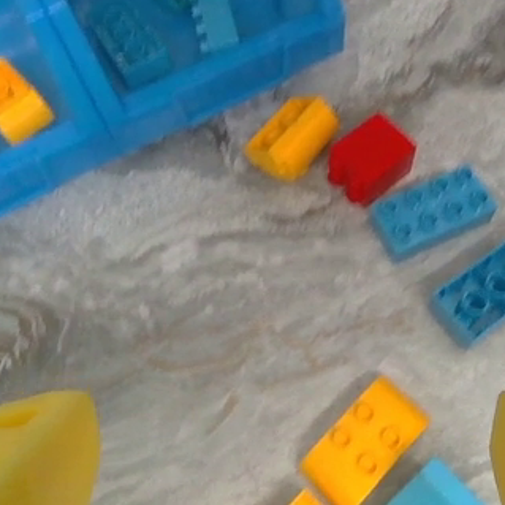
Prompt: If the items were numbered upward starting from the bottom of the picture, which of the yellow brick at (x=356, y=453) or the red lego at (x=374, y=155) gets the smaller number?
1) the yellow brick
2) the red lego
Response: 1) the yellow brick

Prompt: Turn the image upside down: which of the yellow brick at (x=356, y=453) or the red lego at (x=374, y=155) would now appear higher?
1) the red lego
2) the yellow brick
Response: 2) the yellow brick

